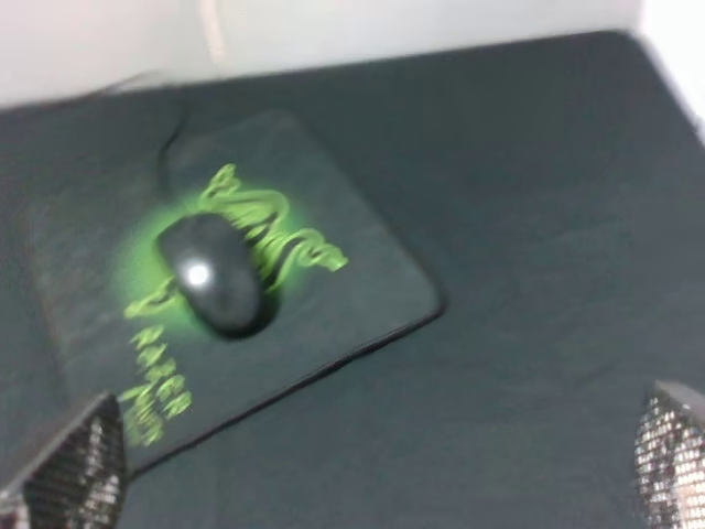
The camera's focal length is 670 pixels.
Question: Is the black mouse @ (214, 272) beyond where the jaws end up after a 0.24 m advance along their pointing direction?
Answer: yes

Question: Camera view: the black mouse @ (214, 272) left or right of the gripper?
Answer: left

